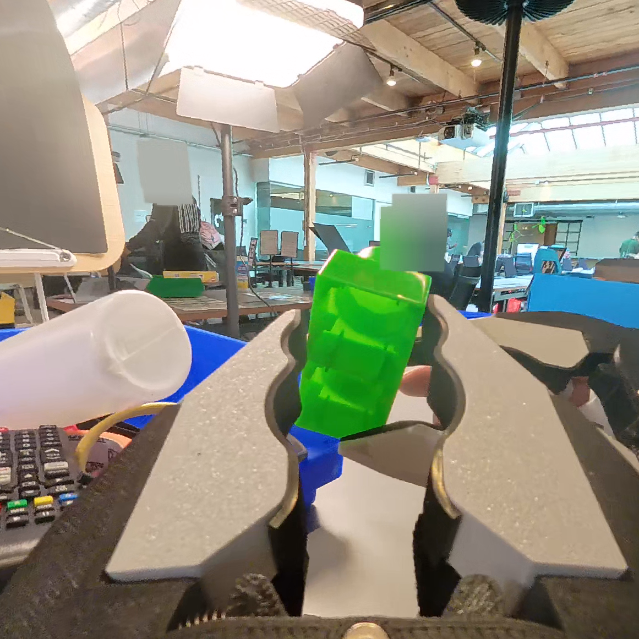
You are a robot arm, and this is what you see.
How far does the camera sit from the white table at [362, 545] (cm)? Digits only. 27.2
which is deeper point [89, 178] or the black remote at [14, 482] point [89, 178]
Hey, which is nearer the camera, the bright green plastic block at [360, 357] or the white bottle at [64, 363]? bright green plastic block
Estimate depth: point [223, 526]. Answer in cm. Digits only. 6.8
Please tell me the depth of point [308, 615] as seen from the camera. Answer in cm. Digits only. 22.0
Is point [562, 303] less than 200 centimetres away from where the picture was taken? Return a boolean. True
